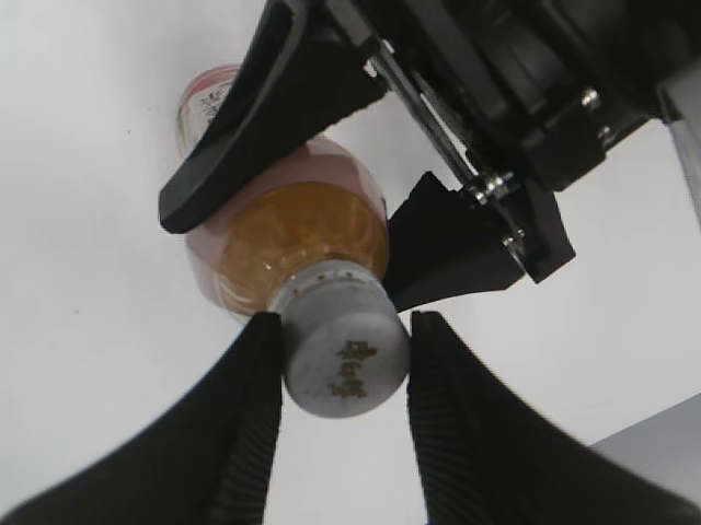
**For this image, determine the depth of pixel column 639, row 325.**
0.466 meters

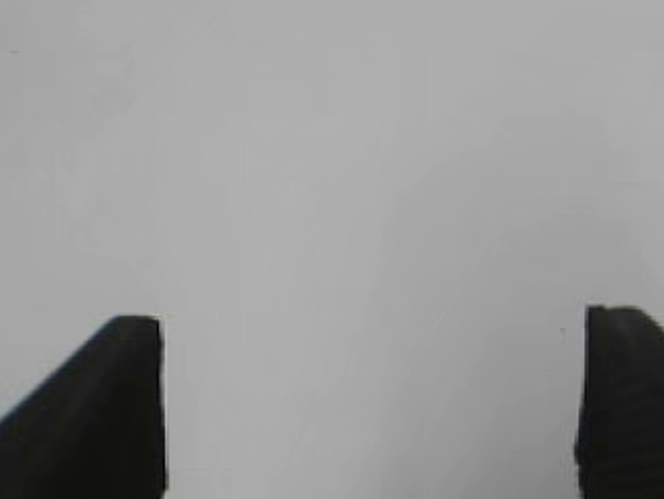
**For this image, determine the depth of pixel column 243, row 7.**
0.464 meters

